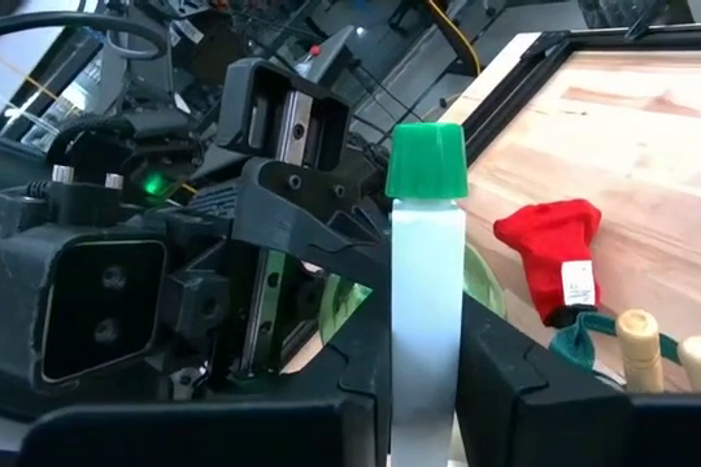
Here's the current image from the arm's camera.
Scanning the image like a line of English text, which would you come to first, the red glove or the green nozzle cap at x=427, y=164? The green nozzle cap
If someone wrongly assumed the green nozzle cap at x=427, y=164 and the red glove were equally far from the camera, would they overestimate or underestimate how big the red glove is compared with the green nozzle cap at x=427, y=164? Underestimate
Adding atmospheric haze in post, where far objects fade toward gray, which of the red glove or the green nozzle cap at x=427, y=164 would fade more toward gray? The red glove
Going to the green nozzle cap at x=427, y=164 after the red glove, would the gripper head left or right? Left
